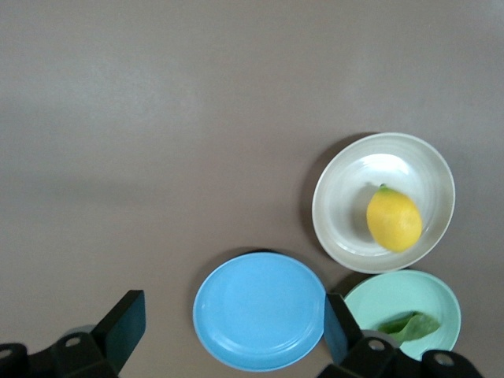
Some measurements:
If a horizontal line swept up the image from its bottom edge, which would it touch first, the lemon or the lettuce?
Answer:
the lettuce
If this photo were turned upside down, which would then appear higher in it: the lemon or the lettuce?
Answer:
the lettuce
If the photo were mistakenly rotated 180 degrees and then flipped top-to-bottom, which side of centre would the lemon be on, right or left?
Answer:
left
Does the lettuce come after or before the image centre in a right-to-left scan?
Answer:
before
